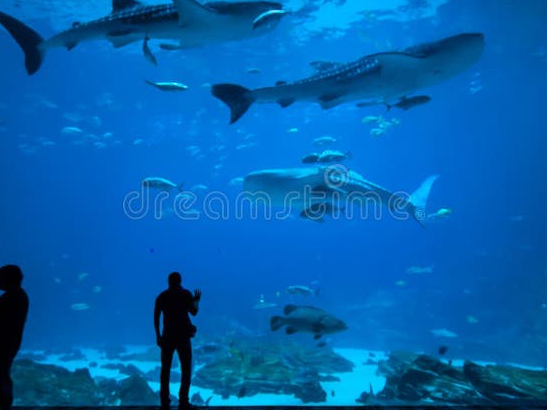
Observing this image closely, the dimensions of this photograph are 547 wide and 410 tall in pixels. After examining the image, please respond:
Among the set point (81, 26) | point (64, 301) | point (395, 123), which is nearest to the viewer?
point (81, 26)

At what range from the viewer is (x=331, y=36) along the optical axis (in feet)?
74.7

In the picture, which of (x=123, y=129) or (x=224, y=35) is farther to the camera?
(x=123, y=129)

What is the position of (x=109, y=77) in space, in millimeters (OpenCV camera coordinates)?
(-14116, -11019, 30818)

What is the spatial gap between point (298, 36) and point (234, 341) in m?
18.2

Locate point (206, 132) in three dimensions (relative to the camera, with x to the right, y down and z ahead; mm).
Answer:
(-7876, -8588, 42323)

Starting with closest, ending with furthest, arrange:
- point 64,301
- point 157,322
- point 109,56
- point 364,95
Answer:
point 157,322
point 364,95
point 109,56
point 64,301

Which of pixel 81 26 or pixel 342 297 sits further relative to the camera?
pixel 342 297

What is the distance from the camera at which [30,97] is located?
131 feet

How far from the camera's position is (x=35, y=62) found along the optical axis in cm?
576

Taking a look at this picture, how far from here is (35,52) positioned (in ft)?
18.6

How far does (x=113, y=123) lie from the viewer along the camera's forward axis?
4295 centimetres

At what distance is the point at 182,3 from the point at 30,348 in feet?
110

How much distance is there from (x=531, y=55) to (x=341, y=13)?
17811 millimetres

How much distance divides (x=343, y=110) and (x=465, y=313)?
74.5ft

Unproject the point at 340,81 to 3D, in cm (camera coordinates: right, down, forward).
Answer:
(107, -198, 572)

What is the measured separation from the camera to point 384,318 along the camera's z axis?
30.8 meters

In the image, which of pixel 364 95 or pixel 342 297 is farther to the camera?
pixel 342 297

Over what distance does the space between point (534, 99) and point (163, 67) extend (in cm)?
4461

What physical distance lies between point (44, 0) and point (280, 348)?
2103cm

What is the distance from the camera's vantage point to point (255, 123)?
156 ft

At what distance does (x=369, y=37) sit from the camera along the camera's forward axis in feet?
75.9

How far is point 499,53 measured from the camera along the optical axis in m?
27.1
